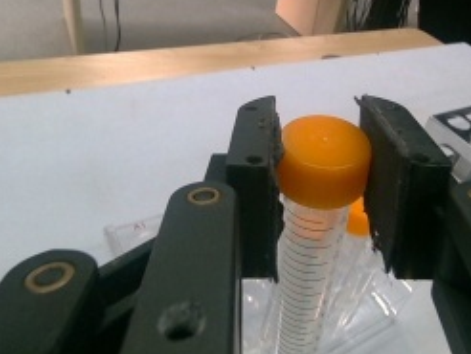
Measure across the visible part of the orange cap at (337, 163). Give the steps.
Physical size ≈ 2.0 cm
Edge pixels: (283, 157), (368, 167)
Apparent size = √((368 − 283)² + (167 − 157)²) = 86 px
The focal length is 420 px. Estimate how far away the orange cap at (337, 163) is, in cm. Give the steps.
Depth = focal length × physical size / apparent size = 420 × 2.0 / 86 = 9.8 cm
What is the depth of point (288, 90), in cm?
46.2
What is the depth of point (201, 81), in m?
0.445
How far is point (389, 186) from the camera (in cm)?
8.4
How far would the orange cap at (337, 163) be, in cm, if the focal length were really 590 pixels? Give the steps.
Depth = focal length × physical size / apparent size = 590 × 2.0 / 86 = 13.7 cm
